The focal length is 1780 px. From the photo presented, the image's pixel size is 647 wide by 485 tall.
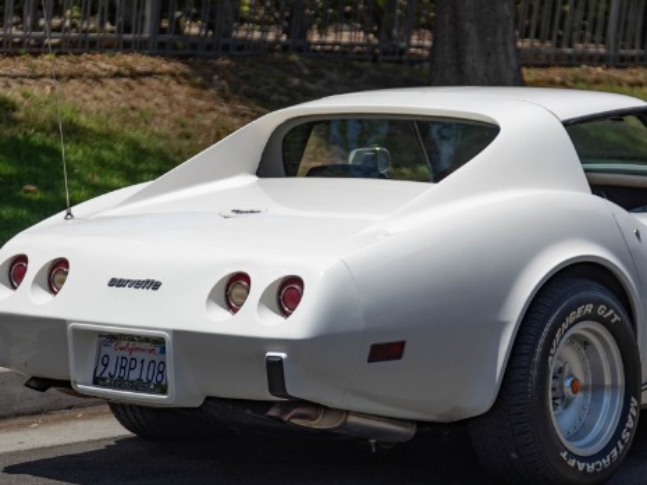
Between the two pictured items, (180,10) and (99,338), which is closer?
(99,338)

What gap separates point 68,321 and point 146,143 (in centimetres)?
772

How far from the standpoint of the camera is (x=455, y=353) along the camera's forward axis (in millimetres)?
5867

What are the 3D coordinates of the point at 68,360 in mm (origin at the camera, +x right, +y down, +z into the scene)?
(-871, 405, 6085)

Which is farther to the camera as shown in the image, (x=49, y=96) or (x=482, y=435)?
(x=49, y=96)

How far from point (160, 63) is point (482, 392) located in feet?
32.9

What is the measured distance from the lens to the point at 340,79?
16518 mm

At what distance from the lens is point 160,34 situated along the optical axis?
15967 millimetres

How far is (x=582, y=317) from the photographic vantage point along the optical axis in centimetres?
617

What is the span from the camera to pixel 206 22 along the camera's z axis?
53.0 feet

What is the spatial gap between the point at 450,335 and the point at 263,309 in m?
0.64

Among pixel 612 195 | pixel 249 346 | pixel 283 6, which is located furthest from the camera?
pixel 283 6

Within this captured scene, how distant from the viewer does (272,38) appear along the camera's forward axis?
16.9 metres

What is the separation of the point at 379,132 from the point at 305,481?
1.41 metres

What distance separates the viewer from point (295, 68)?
16535mm

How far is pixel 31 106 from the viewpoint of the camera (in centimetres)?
1357

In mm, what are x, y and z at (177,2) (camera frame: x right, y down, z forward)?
(-1314, -2164, 16025)

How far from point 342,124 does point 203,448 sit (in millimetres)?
1402

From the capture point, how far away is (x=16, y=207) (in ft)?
37.8

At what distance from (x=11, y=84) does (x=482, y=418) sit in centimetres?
868

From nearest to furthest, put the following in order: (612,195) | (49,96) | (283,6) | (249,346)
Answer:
(249,346) < (612,195) < (49,96) < (283,6)

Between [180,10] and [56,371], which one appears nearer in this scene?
[56,371]

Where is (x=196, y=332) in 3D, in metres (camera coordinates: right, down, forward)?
(-0.41, 0.29, 5.72)
